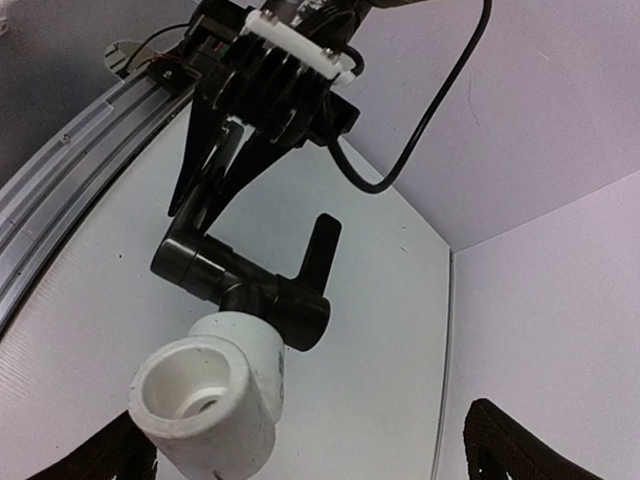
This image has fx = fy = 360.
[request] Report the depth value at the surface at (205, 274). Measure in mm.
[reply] 145
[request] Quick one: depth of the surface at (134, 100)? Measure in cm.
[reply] 43.6
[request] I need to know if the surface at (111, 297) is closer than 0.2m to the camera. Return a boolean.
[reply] False
